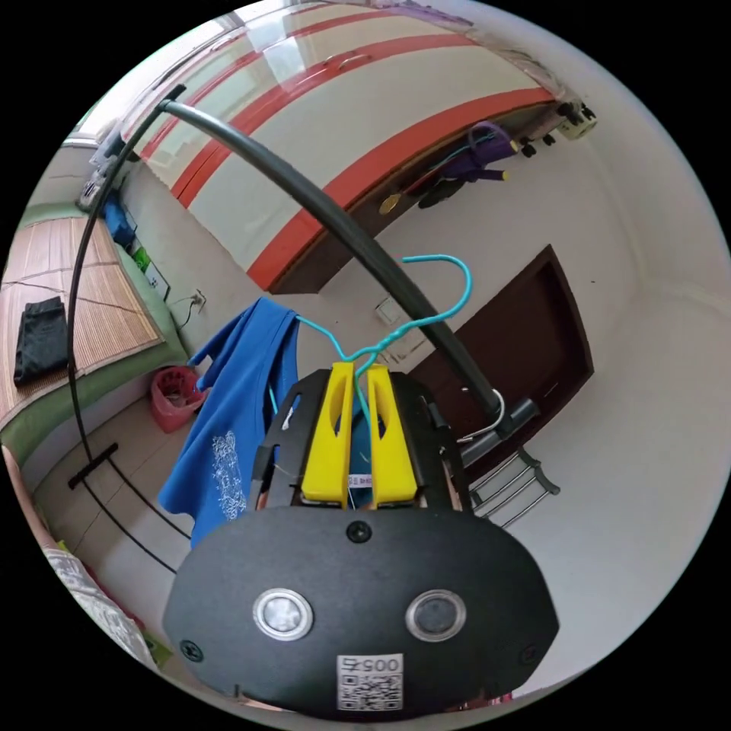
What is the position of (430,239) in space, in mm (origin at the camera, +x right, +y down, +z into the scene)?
(363, -745, 1065)

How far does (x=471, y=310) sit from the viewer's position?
1.22 metres

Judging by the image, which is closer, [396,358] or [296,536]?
[296,536]

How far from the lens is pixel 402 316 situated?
122.3 centimetres

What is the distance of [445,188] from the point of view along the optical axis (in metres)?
0.75

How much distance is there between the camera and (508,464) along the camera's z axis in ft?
5.08

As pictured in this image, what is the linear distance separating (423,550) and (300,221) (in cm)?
75.1

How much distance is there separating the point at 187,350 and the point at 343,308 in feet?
4.49

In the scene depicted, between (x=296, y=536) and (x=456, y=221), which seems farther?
(x=456, y=221)

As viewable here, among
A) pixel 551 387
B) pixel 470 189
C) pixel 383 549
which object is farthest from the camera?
pixel 551 387

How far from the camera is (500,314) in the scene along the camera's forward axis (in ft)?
4.07

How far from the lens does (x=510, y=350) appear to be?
53.40 inches

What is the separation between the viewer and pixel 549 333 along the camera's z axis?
51.17 inches

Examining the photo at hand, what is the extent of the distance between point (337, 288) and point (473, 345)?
95.8 cm

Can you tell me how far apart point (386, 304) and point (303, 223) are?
2.423 feet

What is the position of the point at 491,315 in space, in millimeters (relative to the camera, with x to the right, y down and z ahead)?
(820, -352, 1243)

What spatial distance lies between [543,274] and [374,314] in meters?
1.25

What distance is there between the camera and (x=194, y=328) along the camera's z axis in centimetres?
129.6

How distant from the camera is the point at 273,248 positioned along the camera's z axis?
587 mm

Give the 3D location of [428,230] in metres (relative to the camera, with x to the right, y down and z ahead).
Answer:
(0.349, -0.795, 1.045)

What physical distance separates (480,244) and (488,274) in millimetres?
191

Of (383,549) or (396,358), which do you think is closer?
(383,549)

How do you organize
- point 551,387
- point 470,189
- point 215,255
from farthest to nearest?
1. point 551,387
2. point 215,255
3. point 470,189
